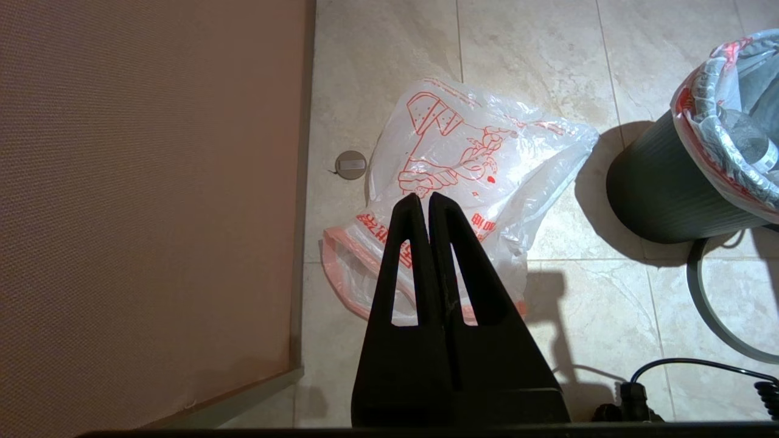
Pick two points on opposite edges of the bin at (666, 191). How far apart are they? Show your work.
Actual size ≈ 18.7 cm
Endpoints: (627, 146), (707, 237)
Size in pixels = √((707 − 627)² + (237 − 146)²) = 121 px
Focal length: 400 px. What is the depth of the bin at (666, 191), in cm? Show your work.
Distance from the camera = focal length × actual size ÷ size in pixels = 400 × 18.7 ÷ 121 = 61.8 cm
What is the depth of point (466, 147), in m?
0.671
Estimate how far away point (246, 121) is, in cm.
45.9
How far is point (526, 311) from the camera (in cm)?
67.2
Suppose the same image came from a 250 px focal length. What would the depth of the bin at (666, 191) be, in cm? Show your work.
Distance from the camera = focal length × actual size ÷ size in pixels = 250 × 18.7 ÷ 121 = 38.6 cm
